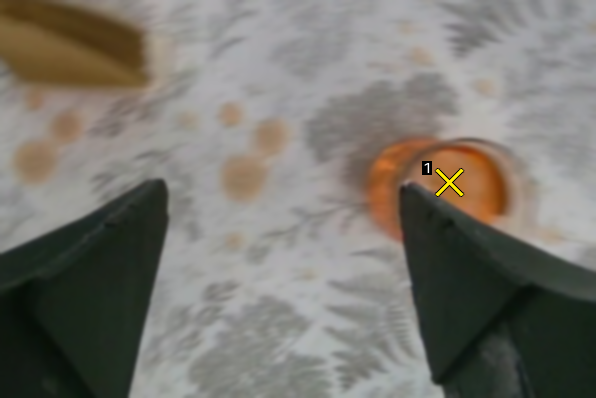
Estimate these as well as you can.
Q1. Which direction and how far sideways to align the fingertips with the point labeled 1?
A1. right: 5.2 inches

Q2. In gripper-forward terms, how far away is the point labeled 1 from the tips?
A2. 5.7 inches

